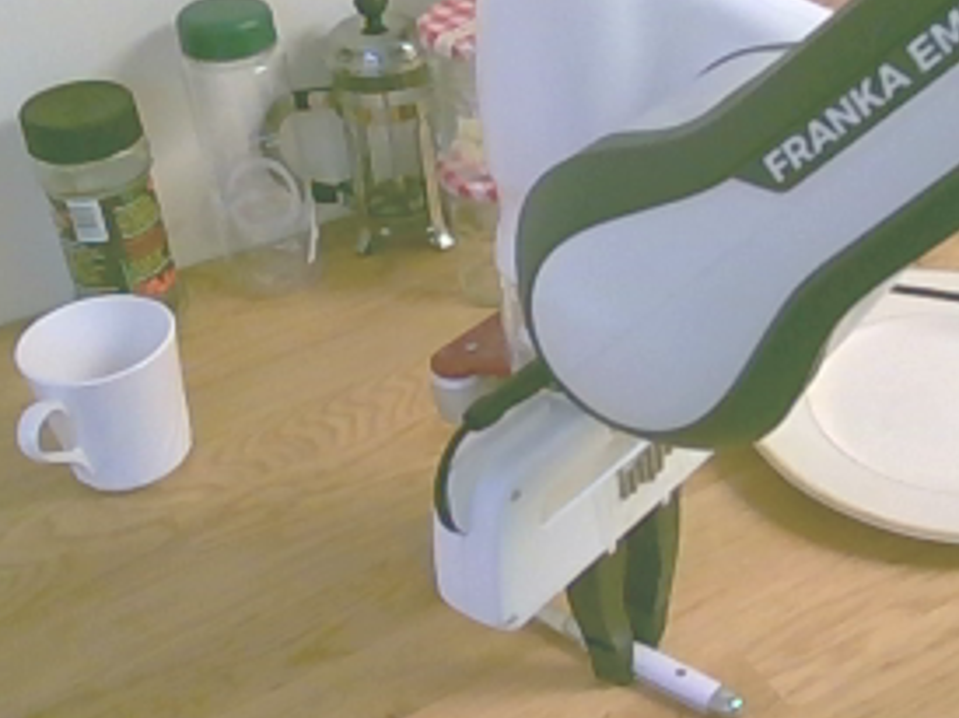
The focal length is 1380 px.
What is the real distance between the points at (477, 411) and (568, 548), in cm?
7.9
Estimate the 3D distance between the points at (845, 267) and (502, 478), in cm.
19.6
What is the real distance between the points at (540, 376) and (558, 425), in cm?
2.0
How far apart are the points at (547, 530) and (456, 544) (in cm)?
3.7
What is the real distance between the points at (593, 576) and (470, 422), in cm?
12.3
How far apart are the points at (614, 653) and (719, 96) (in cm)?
30.3
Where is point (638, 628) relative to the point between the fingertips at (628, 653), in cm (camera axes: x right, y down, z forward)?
0.5, -1.1, 0.4
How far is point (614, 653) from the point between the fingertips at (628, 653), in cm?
3.2
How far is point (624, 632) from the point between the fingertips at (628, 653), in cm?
3.7
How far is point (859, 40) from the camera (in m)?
0.329
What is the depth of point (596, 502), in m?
0.559
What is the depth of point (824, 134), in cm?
33.9
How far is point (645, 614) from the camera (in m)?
0.654
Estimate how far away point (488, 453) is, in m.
0.513
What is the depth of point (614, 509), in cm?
57.1
